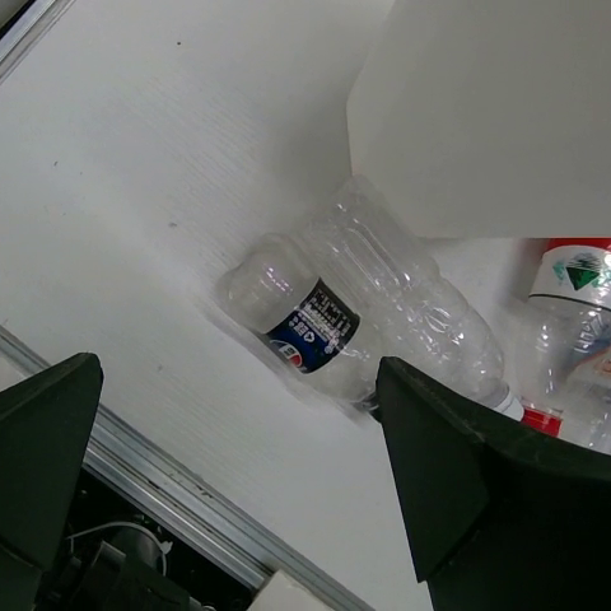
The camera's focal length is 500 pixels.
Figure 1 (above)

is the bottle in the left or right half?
Right

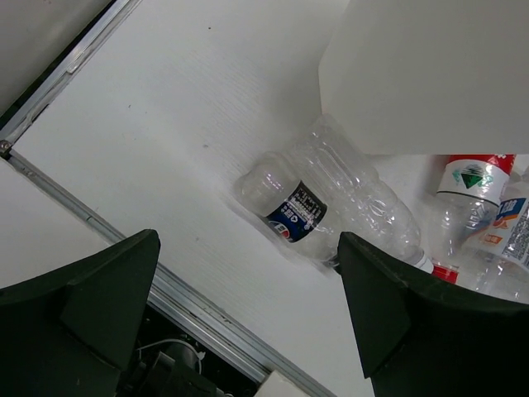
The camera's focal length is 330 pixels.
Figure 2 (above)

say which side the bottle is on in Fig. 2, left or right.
Right

